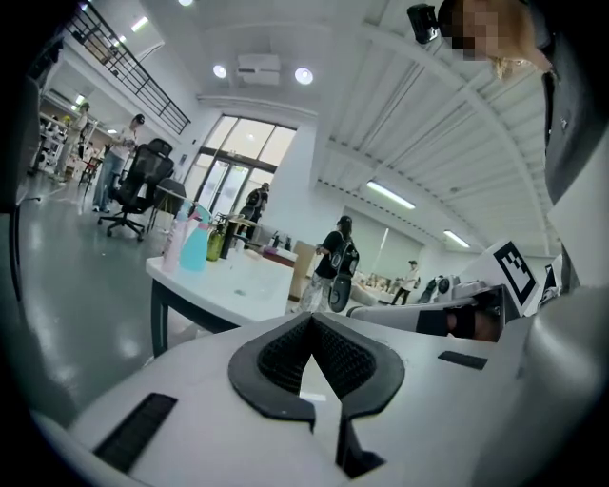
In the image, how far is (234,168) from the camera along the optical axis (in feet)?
14.008

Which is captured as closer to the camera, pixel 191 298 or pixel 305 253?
pixel 191 298

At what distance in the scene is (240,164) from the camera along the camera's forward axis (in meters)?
4.277

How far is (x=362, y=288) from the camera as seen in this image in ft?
12.905

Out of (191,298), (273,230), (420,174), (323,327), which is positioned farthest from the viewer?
(273,230)

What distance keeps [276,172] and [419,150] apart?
3.716m

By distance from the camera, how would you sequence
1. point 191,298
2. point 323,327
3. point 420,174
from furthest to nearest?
point 420,174, point 191,298, point 323,327

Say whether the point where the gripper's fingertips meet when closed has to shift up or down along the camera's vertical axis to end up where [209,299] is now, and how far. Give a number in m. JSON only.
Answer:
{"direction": "down", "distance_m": 0.080}

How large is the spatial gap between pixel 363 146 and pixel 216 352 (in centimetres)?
292.3

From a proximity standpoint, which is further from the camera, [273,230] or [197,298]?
[273,230]

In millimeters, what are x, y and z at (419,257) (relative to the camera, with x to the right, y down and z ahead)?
(4021, 573, 4508)

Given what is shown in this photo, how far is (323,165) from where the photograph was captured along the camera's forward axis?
3265 mm

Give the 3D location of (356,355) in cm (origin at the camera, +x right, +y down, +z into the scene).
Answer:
(2.5, 6.0, 6.3)

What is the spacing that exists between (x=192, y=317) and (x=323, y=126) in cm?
252.3

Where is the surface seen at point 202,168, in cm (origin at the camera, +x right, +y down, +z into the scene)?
(-379.0, -259.6, 411.6)

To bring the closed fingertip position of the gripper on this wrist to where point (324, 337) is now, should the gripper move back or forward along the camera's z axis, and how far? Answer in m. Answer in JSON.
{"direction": "back", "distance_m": 0.022}

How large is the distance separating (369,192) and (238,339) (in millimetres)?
4234

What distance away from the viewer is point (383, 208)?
430.4 cm

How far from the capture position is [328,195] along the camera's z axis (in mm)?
4276

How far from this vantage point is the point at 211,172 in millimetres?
4177

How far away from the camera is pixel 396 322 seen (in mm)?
91

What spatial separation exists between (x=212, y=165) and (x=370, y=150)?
499.3 cm

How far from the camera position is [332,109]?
150.1cm

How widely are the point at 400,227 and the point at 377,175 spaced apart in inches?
100.85

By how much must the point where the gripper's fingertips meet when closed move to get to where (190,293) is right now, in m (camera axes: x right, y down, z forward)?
(-0.283, 0.067, 0.160)

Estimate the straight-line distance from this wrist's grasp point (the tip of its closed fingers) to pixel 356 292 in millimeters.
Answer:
4194

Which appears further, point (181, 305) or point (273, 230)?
point (273, 230)
